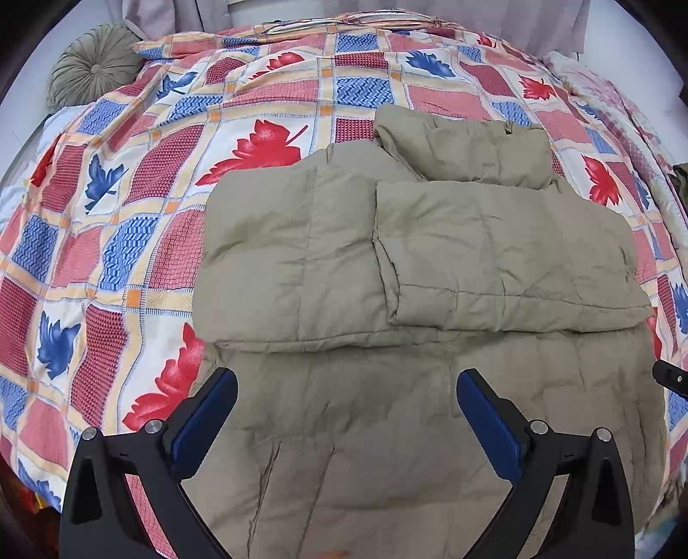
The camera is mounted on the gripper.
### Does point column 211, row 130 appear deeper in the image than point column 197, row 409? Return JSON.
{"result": true}

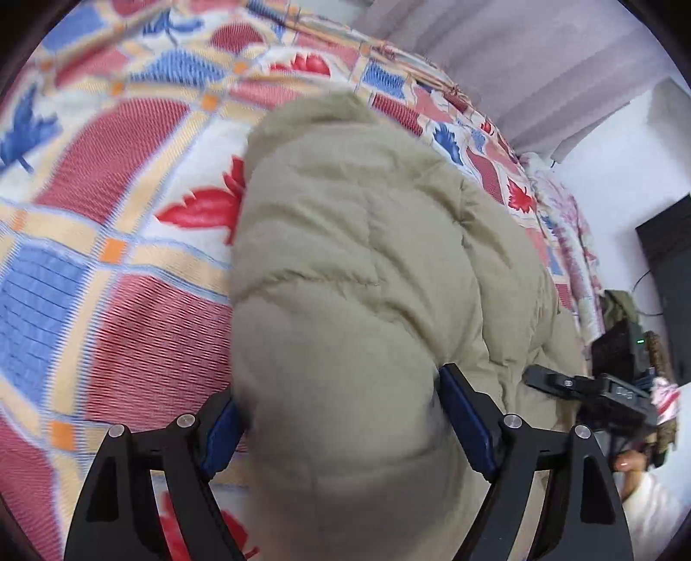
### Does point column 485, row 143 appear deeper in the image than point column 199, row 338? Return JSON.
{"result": true}

